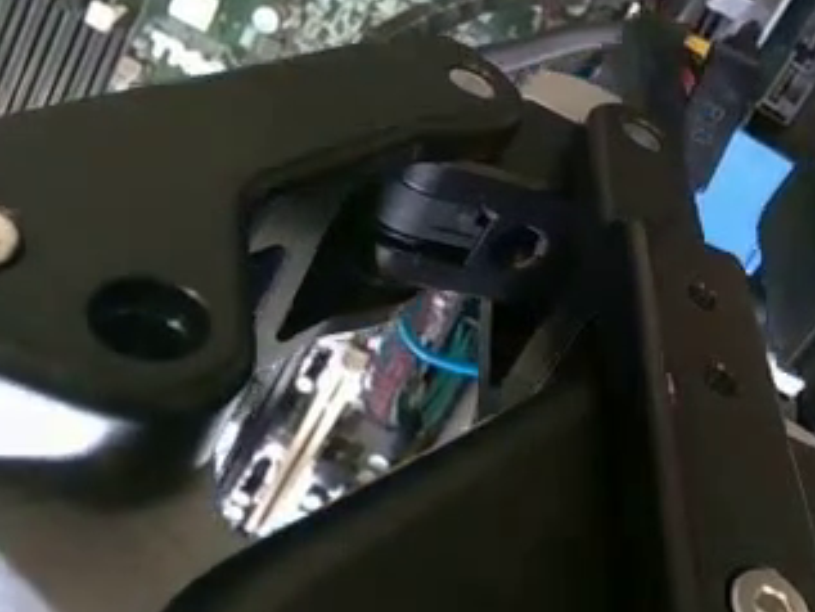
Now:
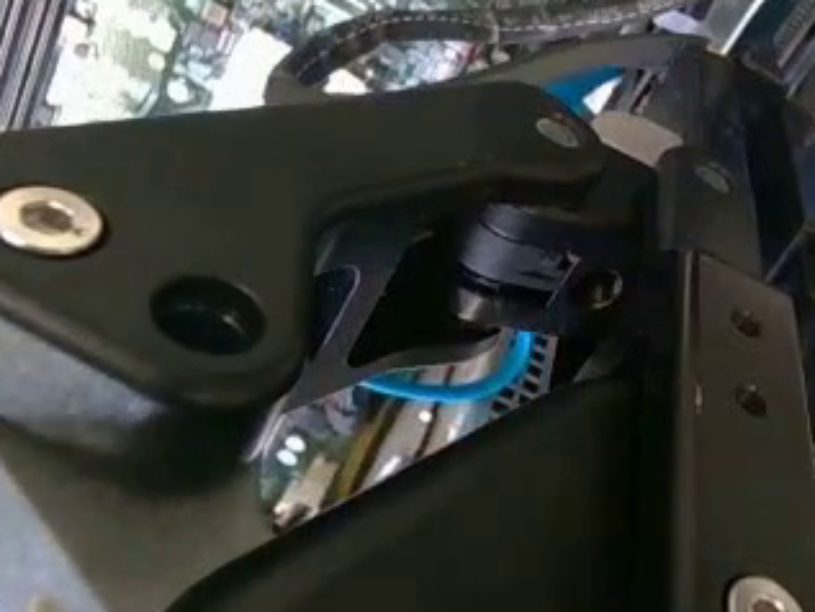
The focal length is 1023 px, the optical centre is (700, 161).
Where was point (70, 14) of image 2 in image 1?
[127, 52]
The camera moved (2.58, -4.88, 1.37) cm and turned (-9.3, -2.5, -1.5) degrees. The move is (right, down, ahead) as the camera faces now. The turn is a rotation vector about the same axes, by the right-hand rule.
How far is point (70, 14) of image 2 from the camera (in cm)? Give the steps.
In image 1: (127, 52)
Lens distortion: too large to triangulate
Depth ≈ 32.2 cm
